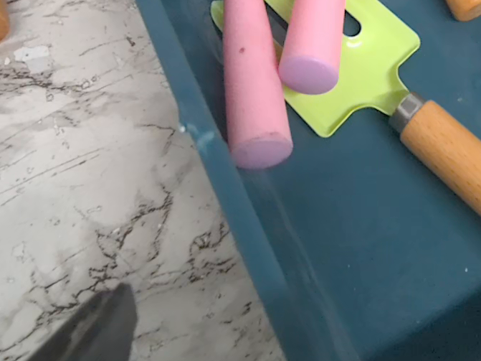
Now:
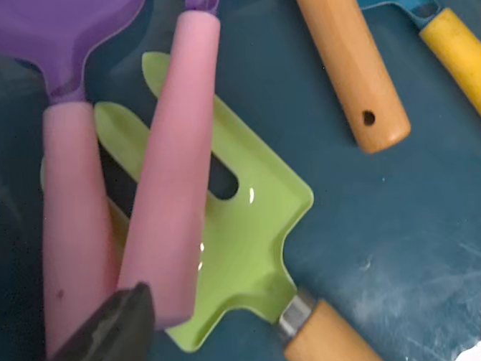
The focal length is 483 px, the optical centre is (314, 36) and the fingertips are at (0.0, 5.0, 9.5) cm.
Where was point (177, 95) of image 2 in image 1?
out of view
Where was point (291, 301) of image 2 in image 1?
[406, 96]
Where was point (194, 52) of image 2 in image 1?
out of view
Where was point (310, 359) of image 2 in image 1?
[427, 126]
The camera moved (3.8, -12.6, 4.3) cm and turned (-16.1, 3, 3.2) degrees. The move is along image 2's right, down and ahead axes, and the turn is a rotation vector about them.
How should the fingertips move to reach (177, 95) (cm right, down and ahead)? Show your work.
In image 1: out of view, so can't triangulate
Depth by eye ≈ 17.3 cm
Right of the camera = (x - centre x) · depth / focal length = (177 - 314) · 17.3 / 483 = -4.9 cm
Down from the camera = (y - centre y) · depth / focal length = (95 - 36) · 17.3 / 483 = 2.1 cm
From the fingertips = (right, down, depth) - fingertips = (-4.9, 2.1, 17.3) - (0.0, 5.0, 9.5) = (-4.9, -2.9, 7.8) cm
Between the fingers? no
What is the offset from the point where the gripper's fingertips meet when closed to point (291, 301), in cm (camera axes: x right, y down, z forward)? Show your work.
In image 1: (406, 96)
Lens distortion: small
With the camera's turn undone = (406, 96) rotated by (16.1, -3, -3.2) degrees = (380, -45)
Shift in y = -45 - 301 = -346 px
Pixels from centre = -45 - 36 = -81 px
Depth = (focal length · move down - pixels from centre · move ahead) / shift = (483 · (-12.6) - (-81) · 4.3) / (-346) = (-6085.8 - (-348.3)) / (-346) = -5737.5 / (-346) = 16.6 cm
Right of the camera ≈ -0.8 cm
Down from the camera ≈ 8.5 cm
From the fingertips = (right, down, depth) - fingertips = (-0.8, 8.5, 16.6) - (0.0, 5.0, 9.5) = (-0.8, 3.5, 7.1) cm
Between the fingers? no
